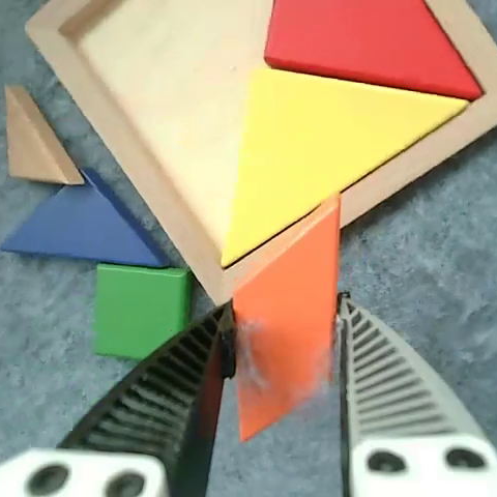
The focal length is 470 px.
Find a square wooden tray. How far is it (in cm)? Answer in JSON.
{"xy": [154, 71], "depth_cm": 16.6}
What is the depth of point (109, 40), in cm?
16.7
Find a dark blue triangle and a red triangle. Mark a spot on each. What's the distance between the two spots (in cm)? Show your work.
Dark blue triangle: pixel (83, 222), depth ≈ 17.3 cm
Red triangle: pixel (378, 41), depth ≈ 14.4 cm
Offset in the image plane ≈ 11.6 cm
Depth offset = 17.3 - 14.4 = 2.9 cm
Straight-line distance = √(offset in the image plane² + depth offset²) = √(11.6² + 2.9²) = 12.0 cm
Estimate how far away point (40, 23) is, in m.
0.163
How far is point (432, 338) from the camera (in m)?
0.165
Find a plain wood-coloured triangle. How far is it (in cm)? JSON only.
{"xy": [37, 155], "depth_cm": 16.7}
